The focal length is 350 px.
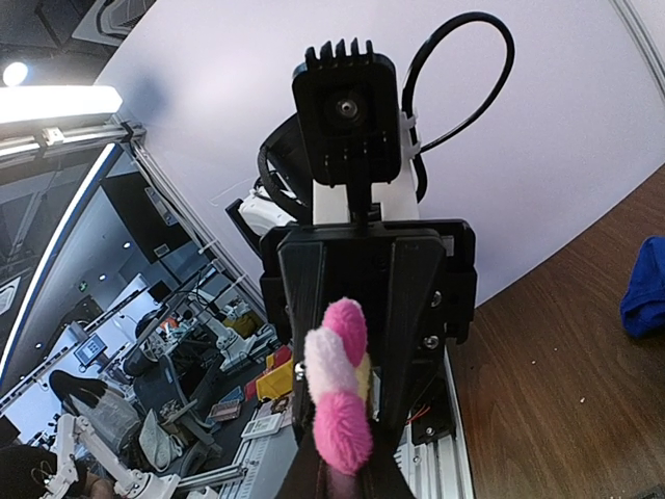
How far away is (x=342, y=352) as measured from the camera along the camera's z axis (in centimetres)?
8.3

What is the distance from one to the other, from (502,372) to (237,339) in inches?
44.14

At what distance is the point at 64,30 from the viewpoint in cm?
145.0

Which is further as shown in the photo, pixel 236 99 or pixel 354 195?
pixel 236 99

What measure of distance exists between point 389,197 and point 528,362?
1.403ft

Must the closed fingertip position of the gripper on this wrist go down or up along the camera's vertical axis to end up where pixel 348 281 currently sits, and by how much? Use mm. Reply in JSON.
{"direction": "up", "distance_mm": 40}

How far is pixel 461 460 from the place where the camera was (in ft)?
1.263

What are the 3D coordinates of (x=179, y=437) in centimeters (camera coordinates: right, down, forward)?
(-90.1, 108.0, 166.6)

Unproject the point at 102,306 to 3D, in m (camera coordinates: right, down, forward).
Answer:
(-3.242, 0.812, 4.068)

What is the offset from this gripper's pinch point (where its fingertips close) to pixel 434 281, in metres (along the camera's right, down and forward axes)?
(0.034, -0.042, 0.035)

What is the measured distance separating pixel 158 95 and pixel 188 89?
0.258ft

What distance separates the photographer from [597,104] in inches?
20.41

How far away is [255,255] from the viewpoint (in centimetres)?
72.2

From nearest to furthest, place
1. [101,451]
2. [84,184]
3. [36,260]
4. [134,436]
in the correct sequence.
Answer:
[101,451] < [134,436] < [84,184] < [36,260]

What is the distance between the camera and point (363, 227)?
0.159 meters

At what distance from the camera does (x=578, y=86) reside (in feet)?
1.694

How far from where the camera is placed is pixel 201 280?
853 mm

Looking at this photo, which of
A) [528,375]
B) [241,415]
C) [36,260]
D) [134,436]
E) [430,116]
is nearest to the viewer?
[528,375]

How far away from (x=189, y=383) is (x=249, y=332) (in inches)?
94.75

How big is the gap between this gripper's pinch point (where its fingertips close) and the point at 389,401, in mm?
17

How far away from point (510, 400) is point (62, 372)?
9.750 feet

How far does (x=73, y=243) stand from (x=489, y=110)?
5053mm

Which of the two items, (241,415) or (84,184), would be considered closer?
(241,415)

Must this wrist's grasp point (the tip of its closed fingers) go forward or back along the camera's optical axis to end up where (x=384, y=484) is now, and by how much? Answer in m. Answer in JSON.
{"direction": "back", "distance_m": 0.032}

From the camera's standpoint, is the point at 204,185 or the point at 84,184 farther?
the point at 84,184

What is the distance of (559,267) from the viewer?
55.7 cm

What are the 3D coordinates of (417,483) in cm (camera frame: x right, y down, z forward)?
(10.8, 32.0, 39.5)
